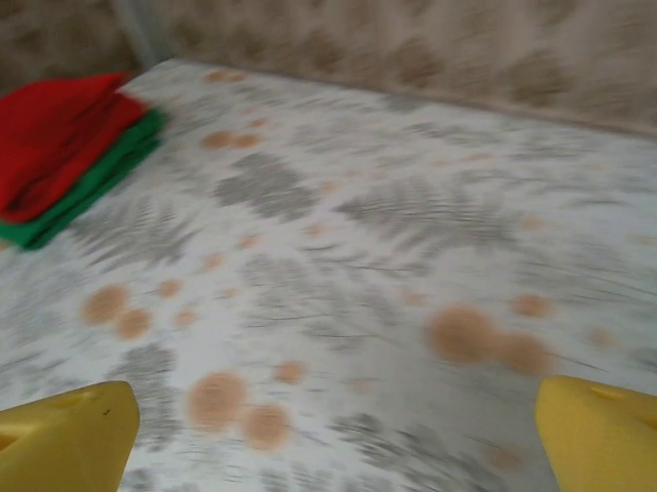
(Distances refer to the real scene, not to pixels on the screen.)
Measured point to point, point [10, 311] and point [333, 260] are 29.1 cm apart.
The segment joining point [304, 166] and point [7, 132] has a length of 32.7 cm.
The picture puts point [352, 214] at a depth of 36.7 cm.
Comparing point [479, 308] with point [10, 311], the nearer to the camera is point [479, 308].
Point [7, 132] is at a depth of 43.3 cm.
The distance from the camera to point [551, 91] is 42.5 cm.
